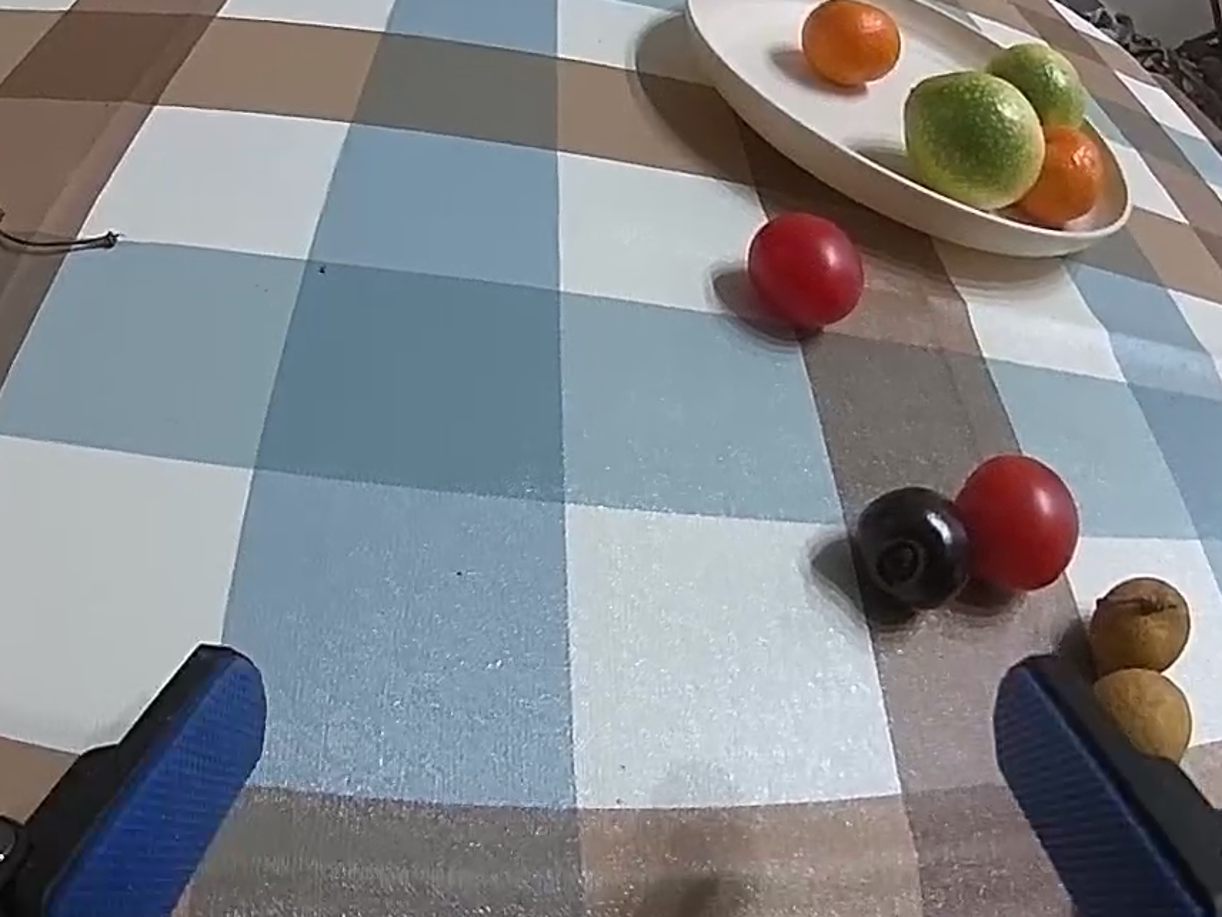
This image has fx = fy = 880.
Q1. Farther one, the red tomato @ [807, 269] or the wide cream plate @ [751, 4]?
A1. The wide cream plate

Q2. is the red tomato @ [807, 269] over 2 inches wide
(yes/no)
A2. No

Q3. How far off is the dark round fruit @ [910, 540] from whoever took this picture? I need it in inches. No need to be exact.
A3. Roughly 7 inches

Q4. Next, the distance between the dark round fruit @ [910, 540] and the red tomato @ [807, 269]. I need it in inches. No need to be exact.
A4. Roughly 3 inches

